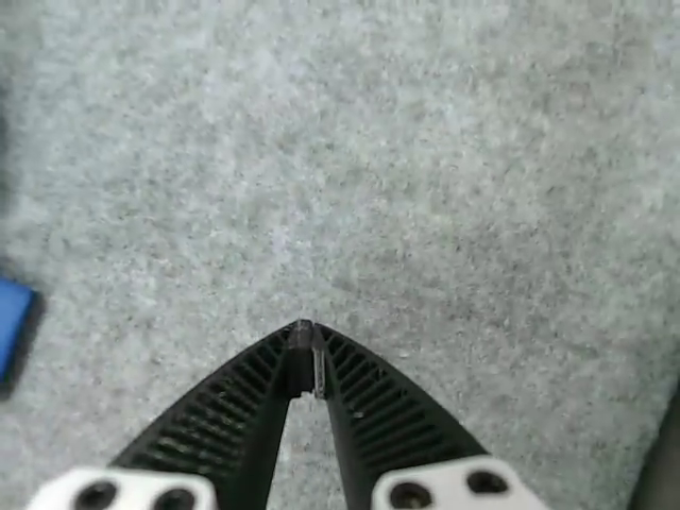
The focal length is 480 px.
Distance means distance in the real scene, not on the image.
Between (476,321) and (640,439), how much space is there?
0.063 meters

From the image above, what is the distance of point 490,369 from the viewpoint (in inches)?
5.69

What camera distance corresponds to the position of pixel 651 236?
14.4 cm

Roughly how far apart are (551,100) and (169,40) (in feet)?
0.365

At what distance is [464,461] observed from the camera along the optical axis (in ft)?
0.257

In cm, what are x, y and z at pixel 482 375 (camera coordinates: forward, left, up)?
(14.5, -4.6, -3.8)

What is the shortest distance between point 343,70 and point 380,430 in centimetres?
9.8

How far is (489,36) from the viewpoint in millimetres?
140

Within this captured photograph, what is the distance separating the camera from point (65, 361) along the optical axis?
0.140 metres

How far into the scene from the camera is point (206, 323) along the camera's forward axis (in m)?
0.141

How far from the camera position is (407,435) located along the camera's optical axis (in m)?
0.088

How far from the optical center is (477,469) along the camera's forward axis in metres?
0.076

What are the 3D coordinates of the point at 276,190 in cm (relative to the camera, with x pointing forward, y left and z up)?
(14.0, 1.5, 1.7)

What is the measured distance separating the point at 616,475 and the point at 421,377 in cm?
6.8

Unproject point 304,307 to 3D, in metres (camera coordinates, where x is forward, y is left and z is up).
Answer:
(0.142, 0.007, -0.017)

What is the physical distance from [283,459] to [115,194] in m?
0.091

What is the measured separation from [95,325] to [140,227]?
0.031m

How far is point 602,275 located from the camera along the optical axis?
144 mm
